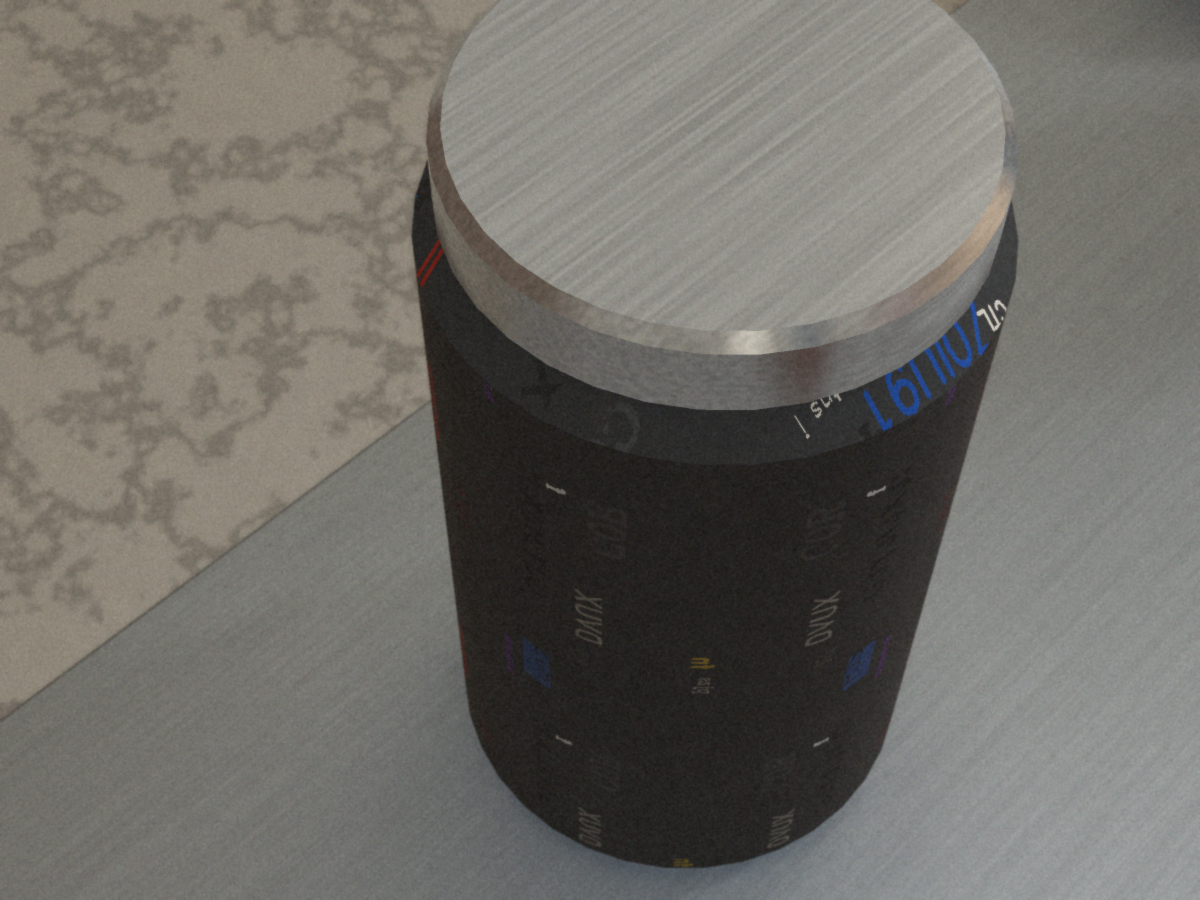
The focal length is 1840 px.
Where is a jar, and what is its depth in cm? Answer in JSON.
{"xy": [704, 392], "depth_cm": 22.4}
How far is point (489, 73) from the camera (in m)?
0.243
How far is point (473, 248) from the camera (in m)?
0.228
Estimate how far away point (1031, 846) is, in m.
0.344
